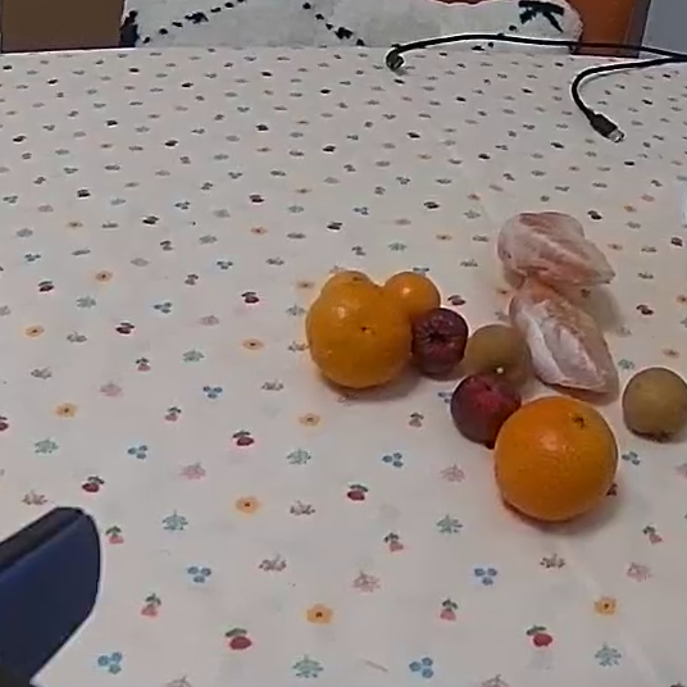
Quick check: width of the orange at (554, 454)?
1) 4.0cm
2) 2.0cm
1
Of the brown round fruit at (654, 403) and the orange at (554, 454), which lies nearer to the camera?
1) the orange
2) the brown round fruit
1
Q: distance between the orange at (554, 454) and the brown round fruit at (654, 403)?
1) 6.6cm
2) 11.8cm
1
